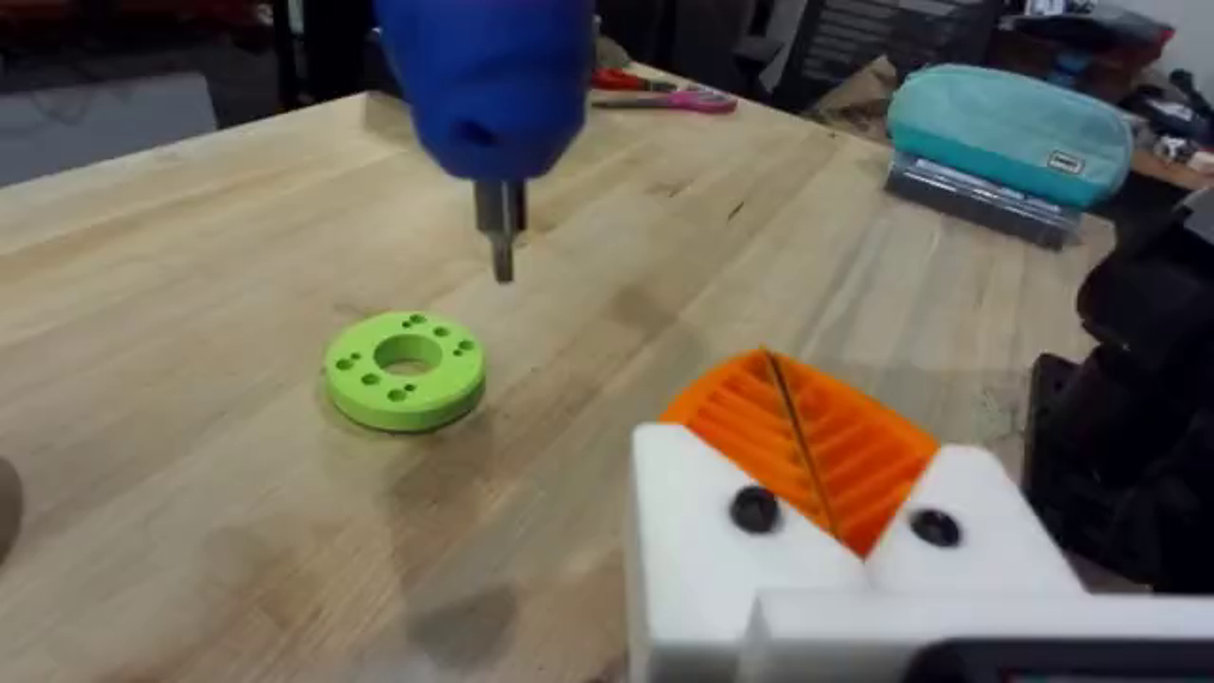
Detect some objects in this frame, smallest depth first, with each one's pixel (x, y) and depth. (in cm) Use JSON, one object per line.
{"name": "green ring", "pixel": [359, 382], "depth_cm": 37.3}
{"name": "teal pencil case", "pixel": [1042, 139], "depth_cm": 71.2}
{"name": "pink scissors", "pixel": [691, 99], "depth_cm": 87.8}
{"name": "red pliers", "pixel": [602, 78], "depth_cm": 88.3}
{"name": "black mesh chair", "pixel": [835, 40], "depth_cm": 171.8}

